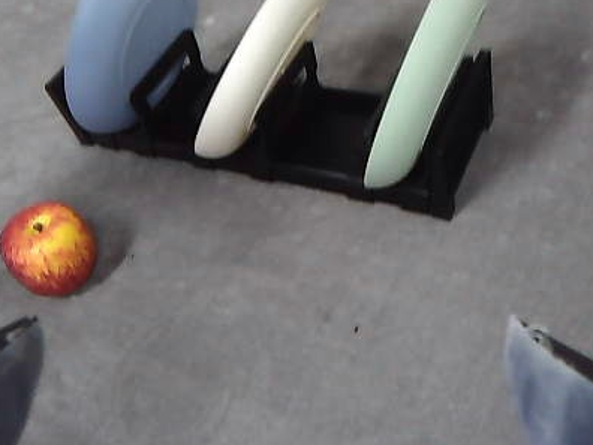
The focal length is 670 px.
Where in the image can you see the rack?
(324, 140)

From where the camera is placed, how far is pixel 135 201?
627mm

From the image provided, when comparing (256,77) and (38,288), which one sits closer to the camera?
(256,77)

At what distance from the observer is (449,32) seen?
41.4cm

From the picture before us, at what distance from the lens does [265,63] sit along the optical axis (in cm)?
49.1

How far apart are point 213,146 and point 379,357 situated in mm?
203

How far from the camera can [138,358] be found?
515 mm

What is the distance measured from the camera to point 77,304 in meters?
0.563

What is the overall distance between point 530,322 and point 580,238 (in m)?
0.079

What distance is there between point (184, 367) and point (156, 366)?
2.3 centimetres

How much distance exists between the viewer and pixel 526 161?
548 mm

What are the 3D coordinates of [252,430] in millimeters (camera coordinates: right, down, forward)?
(-30, 140, 459)

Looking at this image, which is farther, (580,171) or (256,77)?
(580,171)

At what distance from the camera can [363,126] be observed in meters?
0.613

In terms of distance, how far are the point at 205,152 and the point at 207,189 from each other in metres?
0.090

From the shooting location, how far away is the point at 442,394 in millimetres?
446

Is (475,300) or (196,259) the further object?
(196,259)

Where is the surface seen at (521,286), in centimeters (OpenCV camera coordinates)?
(15.9, 4.5, 48.0)
